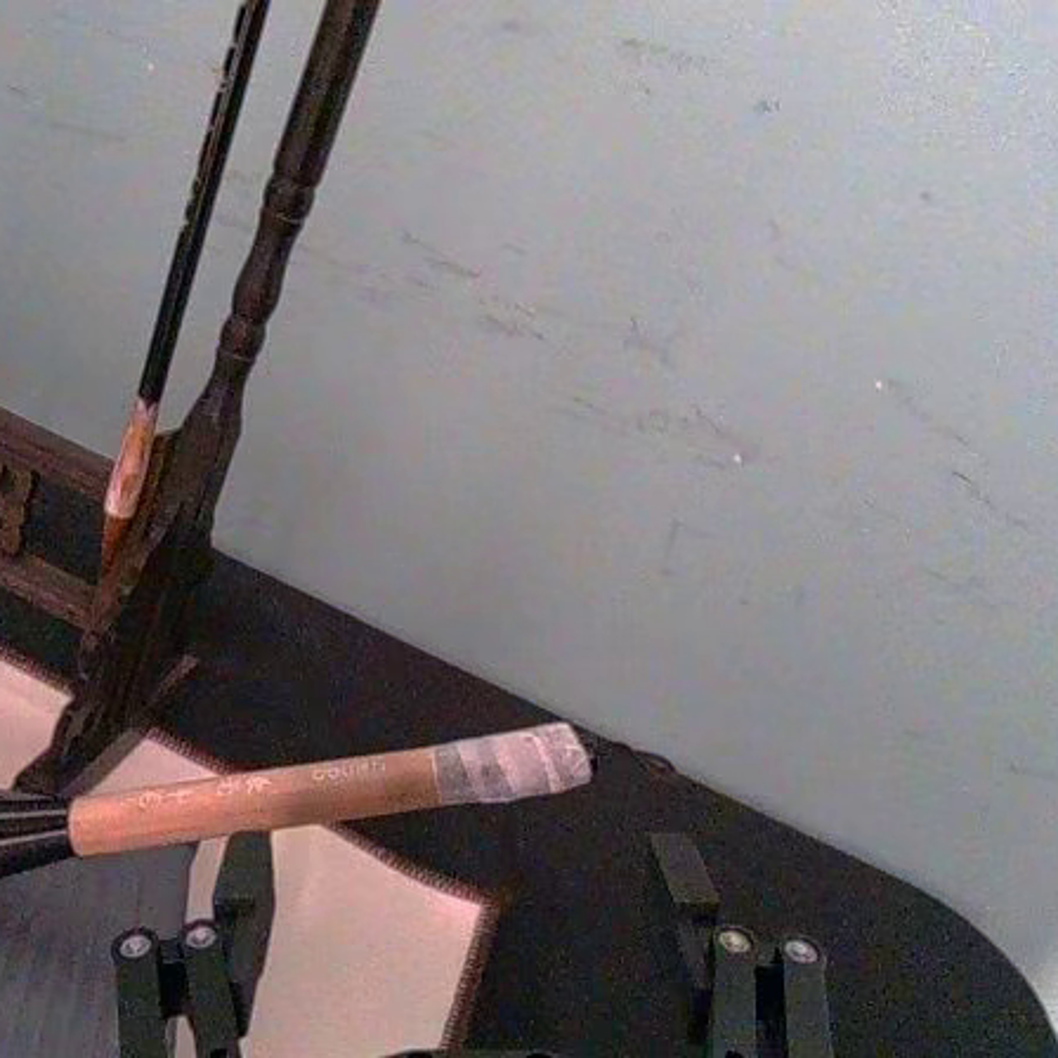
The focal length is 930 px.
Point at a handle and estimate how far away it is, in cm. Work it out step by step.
Position in the image: (534, 761)
Endpoints: (69, 834), (587, 754)
Size in the image = sqrt((587 - 69)**2 + (834 - 754)**2) = 524 px
Physical size ~ 11.2 cm
Depth = focal length * physical size / size in the image = 930 * 11.2 / 524 = 19.9 cm
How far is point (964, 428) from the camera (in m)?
0.383
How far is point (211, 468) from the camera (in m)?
0.277
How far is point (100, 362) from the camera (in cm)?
48.0
